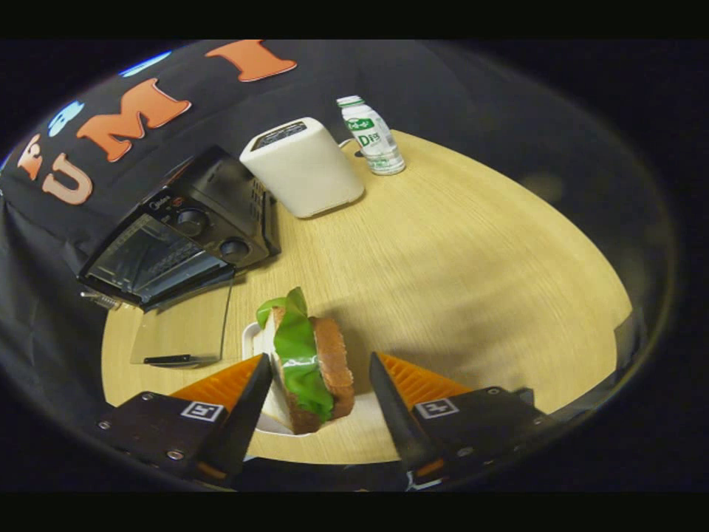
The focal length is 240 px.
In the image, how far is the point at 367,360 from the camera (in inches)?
8.43

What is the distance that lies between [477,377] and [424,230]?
0.187 m

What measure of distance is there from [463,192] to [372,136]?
0.159 meters

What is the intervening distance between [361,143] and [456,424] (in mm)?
385

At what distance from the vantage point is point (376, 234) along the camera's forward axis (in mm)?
291

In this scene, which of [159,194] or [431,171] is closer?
[159,194]

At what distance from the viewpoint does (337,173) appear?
0.964ft

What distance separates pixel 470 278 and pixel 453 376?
0.106m

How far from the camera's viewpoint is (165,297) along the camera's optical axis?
0.353 metres

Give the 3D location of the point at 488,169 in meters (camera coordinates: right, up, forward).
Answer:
(0.203, 0.162, 0.291)

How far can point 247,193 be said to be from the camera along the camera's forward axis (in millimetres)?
325

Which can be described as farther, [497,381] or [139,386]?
[139,386]

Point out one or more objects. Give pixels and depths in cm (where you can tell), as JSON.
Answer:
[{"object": "small white plate", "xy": [249, 335], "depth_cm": 21.3}, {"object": "small bottle", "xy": [372, 137], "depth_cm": 31.1}, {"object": "black toaster oven", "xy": [180, 236]}, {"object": "white box", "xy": [301, 166], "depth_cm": 27.2}, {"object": "smooth round wooden table", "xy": [468, 281], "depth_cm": 21.9}]

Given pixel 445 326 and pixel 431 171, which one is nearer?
pixel 445 326

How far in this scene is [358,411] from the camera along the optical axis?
18.9 cm

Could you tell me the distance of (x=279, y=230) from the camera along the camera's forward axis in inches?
14.24

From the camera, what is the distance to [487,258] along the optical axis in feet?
0.729

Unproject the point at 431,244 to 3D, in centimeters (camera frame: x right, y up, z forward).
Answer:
(8.5, 2.8, 25.6)
